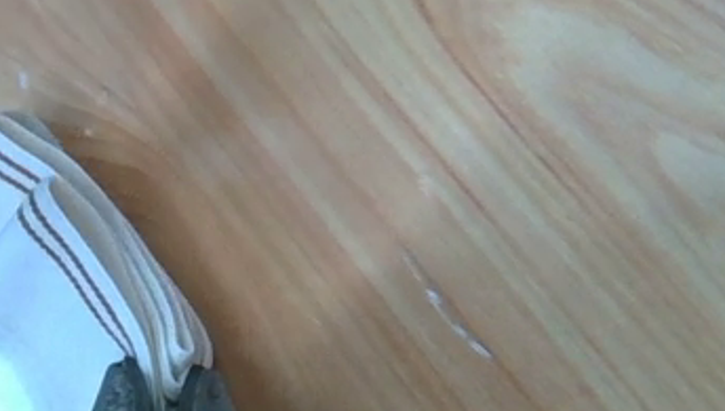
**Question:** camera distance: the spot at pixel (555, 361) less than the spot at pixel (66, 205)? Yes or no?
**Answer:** yes

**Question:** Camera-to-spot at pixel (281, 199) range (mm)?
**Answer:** 151

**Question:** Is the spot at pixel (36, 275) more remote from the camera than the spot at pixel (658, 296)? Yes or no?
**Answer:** yes

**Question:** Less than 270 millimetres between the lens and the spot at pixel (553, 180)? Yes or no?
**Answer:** yes

